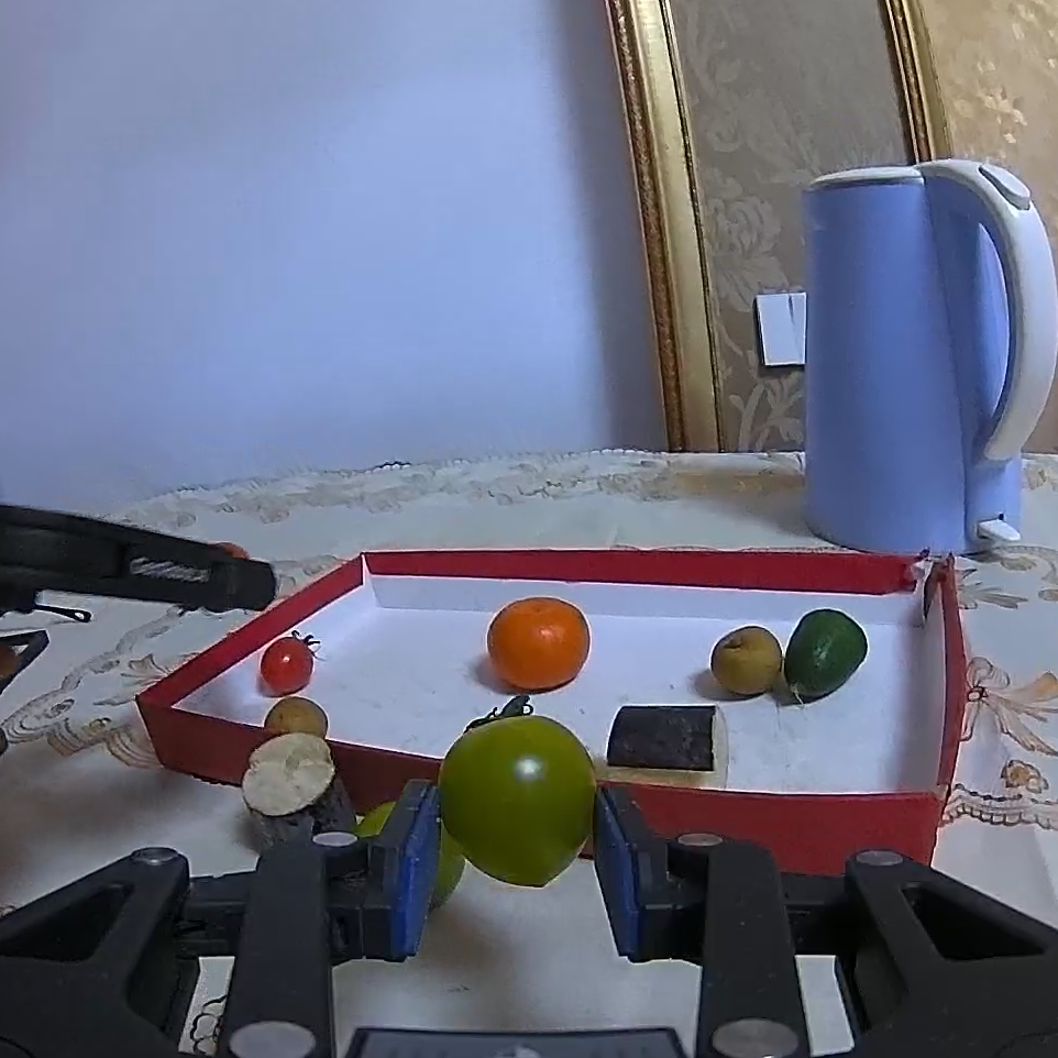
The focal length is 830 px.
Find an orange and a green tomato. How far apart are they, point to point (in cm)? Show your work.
Orange: pixel (539, 638), depth ≈ 34.9 cm
Green tomato: pixel (515, 782), depth ≈ 13.7 cm
Gap across the image ≈ 1.9 cm
Depth gap = 34.9 − 13.7 = 21.2 cm
Straight-line distance = √(gap across the image² + depth gap²) = √(1.9² + 21.2²) = 21.3 cm
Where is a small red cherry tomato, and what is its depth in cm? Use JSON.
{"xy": [289, 658], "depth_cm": 38.8}
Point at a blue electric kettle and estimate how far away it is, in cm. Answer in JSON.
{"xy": [930, 271], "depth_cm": 39.5}
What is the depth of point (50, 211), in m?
1.11
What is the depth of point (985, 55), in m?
0.79
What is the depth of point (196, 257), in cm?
111.4
